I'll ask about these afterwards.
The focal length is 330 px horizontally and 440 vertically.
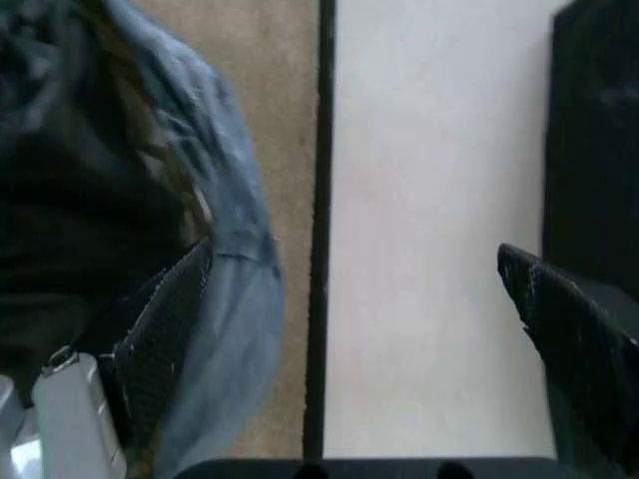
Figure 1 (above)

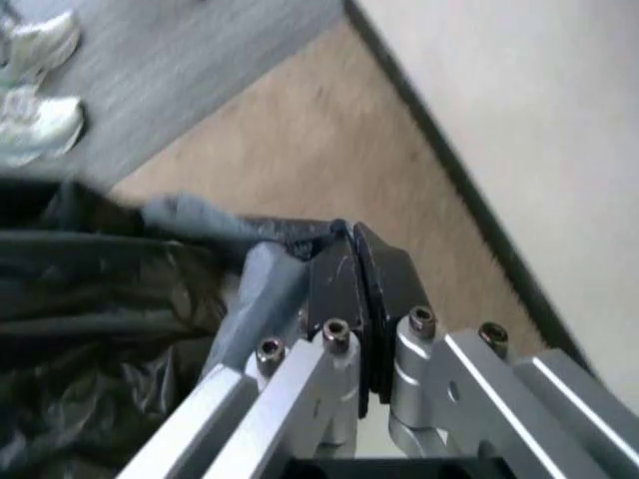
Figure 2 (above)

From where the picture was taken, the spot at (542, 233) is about 37 cm away.
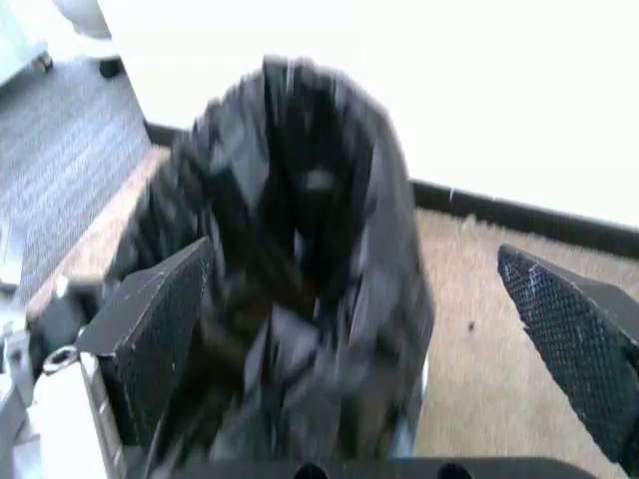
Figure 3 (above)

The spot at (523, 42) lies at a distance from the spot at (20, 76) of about 156 cm.
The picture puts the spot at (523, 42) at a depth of 45 cm.
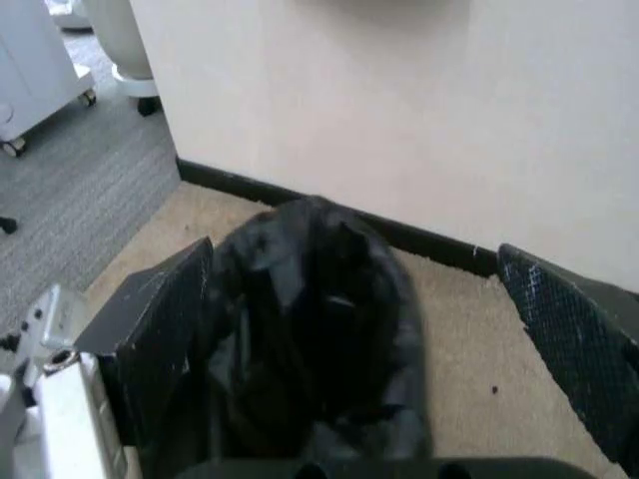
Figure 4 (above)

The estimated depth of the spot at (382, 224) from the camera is 72 cm.
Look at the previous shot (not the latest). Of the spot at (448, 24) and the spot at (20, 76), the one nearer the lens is the spot at (448, 24).
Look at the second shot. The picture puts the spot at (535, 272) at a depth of 41 cm.
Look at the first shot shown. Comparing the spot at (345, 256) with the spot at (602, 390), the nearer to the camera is the spot at (602, 390).
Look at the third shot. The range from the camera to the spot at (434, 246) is 64 cm.
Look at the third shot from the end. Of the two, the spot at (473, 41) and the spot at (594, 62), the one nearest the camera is the spot at (594, 62).
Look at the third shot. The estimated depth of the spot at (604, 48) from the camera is 42 cm.
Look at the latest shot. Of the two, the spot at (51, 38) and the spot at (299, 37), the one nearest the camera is the spot at (299, 37).
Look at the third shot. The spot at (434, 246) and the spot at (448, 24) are 30 cm apart.
